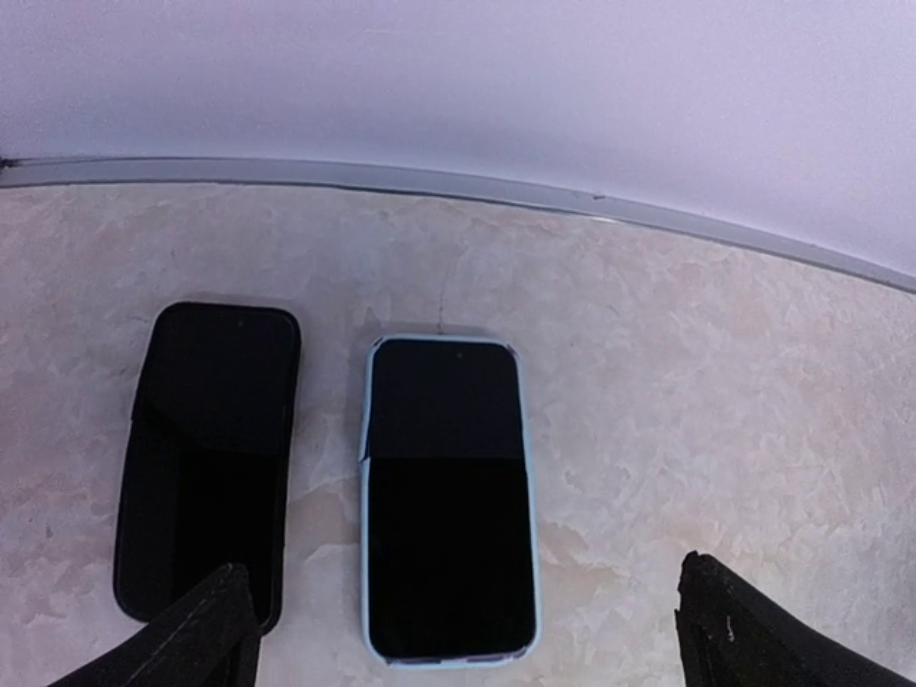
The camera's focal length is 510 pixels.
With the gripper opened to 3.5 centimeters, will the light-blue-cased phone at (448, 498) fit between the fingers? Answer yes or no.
No.
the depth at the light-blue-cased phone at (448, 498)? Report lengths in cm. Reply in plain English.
Looking through the camera, the light-blue-cased phone at (448, 498) is about 21.0 centimeters away.
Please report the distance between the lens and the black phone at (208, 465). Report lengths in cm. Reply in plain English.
The z-distance from the camera to the black phone at (208, 465) is 19.4 centimeters.
